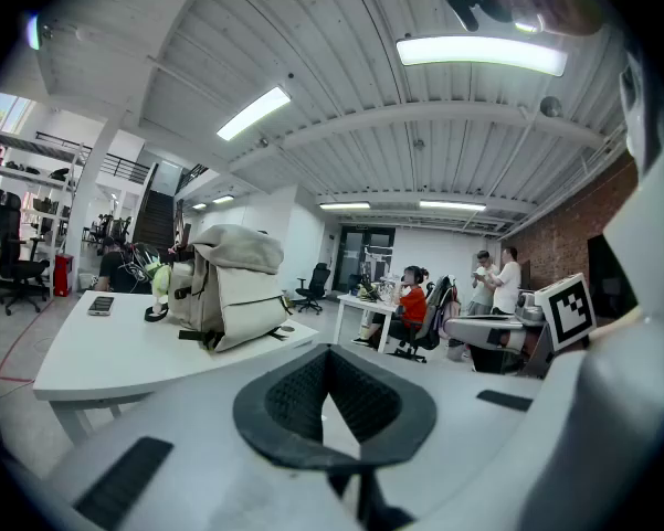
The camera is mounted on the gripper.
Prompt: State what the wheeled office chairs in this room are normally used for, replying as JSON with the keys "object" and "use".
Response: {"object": "office chair", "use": "sitting at a desk or table"}

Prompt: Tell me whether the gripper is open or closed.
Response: It looks open.

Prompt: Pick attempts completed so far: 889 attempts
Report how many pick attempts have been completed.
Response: 889 attempts

Prompt: How much distance separates the camera from the point at (404, 324)? Reply in plain English.
Response: Maybe 5.5 ft.

Prompt: Which sits closer to the camera, the backpack located at (232, 287) or the point at (281, 170), in this frame? Reply in plain English.
Response: Looks like the backpack located at (232, 287).

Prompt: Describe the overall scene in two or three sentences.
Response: This is a bright, open workspace with white tables, office chairs and long ceiling lights. A large pale bag rests on a table to the left, while a person in a red top sits at another table and two people in light shirts stand further back. A brick wall runs along the right side, and a staircase is visible on the left.

Prompt: Depth-wise, which is further back, the point at (241, 186) or the point at (222, 269)? Reply in plain English.
Response: The point at (241, 186).

Prompt: Compare the depth of the point at (314, 258) and the point at (236, 275). Which is farther? Reply in plain English.
Response: The point at (314, 258), I'd say.

